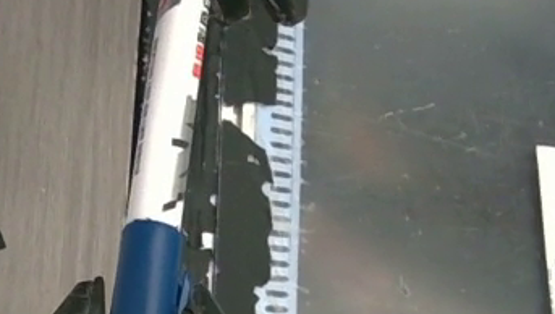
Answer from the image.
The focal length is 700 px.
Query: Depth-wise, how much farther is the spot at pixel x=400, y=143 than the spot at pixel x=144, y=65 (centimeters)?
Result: 9.4 centimetres.
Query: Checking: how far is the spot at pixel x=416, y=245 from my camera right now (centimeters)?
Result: 57.7 centimetres.
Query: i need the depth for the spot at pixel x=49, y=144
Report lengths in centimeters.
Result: 45.0 centimetres.
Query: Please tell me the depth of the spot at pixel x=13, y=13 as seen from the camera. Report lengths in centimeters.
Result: 45.7 centimetres.
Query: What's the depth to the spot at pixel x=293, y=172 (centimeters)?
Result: 53.7 centimetres.
